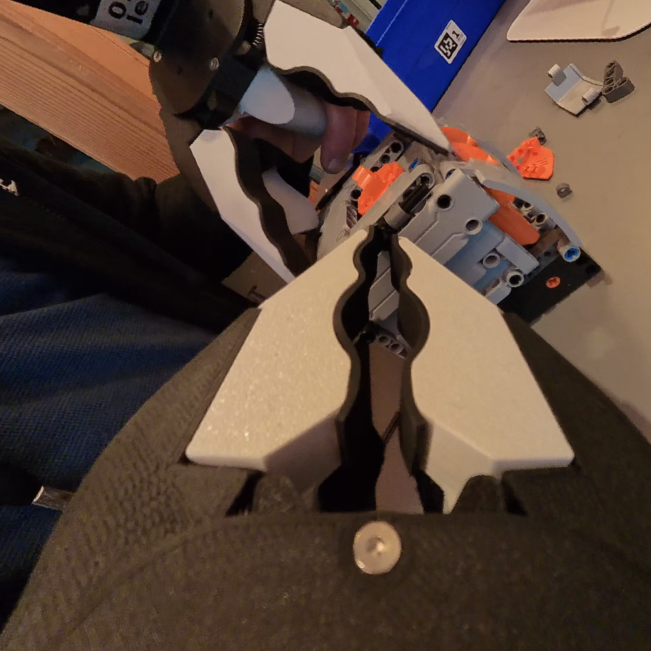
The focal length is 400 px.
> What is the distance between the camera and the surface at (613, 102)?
About 8.1 inches.
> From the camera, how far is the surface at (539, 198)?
About 5.3 inches.
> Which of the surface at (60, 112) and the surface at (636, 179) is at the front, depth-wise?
The surface at (636, 179).
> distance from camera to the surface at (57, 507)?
About 9.2 inches.
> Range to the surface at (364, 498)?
About 9.5 inches.
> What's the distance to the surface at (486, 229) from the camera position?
About 5.8 inches.
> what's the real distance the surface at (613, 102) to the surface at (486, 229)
About 6.4 inches.
